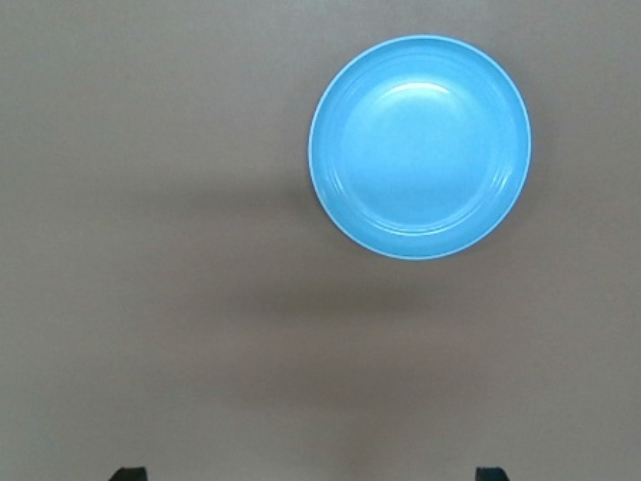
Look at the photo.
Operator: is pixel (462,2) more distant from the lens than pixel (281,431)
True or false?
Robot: false
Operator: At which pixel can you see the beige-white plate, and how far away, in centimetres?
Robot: no beige-white plate in view
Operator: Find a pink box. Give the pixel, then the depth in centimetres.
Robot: no pink box visible
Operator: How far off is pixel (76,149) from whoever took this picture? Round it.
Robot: 53 centimetres
